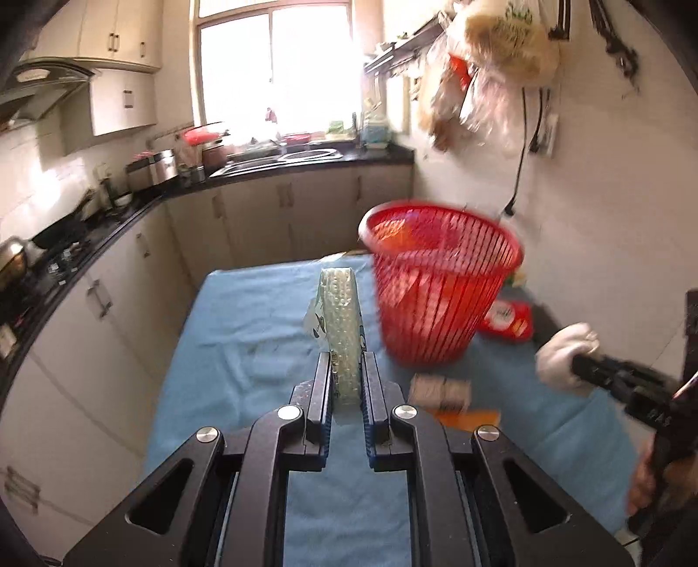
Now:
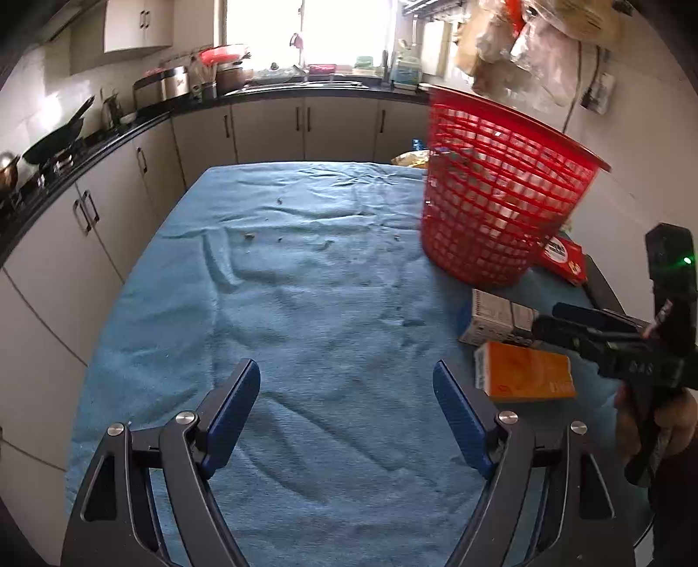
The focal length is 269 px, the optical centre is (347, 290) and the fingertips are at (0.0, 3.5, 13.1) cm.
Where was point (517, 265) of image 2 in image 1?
[453, 348]
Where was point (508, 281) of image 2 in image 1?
[451, 358]
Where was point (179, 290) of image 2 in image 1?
[207, 391]
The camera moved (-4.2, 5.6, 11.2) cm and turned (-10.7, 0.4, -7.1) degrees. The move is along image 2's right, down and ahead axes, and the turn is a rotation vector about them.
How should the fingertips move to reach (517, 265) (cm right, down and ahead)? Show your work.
Same point in image 1: (453, 348)
Lens distortion: too large to triangulate
Depth ≈ 23.6 cm
Right of the camera ≈ 17.5 cm
Down from the camera ≈ -2.6 cm
Offset = (right, down, depth) - fingertips = (17.5, -2.6, 23.6) - (0.0, 3.5, 13.1) = (17.5, -6.1, 10.5) cm
Would the fingertips close on that exact spot? no
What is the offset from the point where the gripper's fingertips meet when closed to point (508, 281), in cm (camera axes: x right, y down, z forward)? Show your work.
Same point in image 1: (451, 358)
Lens distortion: too large to triangulate
Depth ≈ 26.0 cm
Right of the camera ≈ 17.9 cm
Down from the camera ≈ -1.0 cm
Offset = (right, down, depth) - fingertips = (17.9, -1.0, 26.0) - (0.0, 3.5, 13.1) = (17.9, -4.5, 12.9) cm
Would the fingertips close on that exact spot? no
